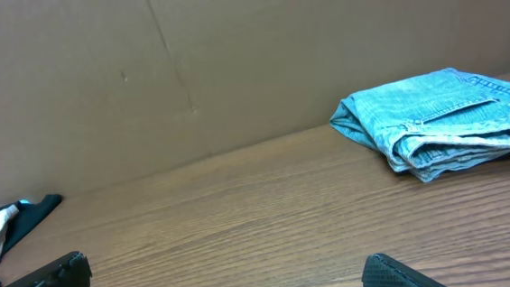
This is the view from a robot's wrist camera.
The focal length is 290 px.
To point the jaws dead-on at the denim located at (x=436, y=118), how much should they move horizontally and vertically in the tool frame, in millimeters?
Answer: 279 mm right / 38 mm down
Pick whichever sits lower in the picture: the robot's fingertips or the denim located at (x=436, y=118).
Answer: the robot's fingertips
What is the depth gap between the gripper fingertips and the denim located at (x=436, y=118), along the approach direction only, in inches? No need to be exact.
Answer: 12 in
